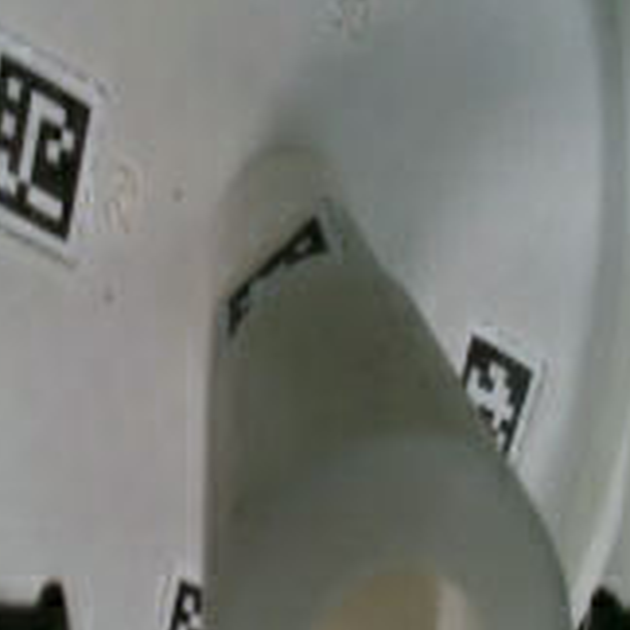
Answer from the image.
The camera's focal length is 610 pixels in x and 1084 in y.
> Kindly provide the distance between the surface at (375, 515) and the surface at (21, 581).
0.127 m
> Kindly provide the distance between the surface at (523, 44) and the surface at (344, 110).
0.047 m
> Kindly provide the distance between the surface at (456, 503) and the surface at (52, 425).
0.119 m
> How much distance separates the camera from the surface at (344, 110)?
0.153 m
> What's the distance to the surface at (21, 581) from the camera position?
0.157 m
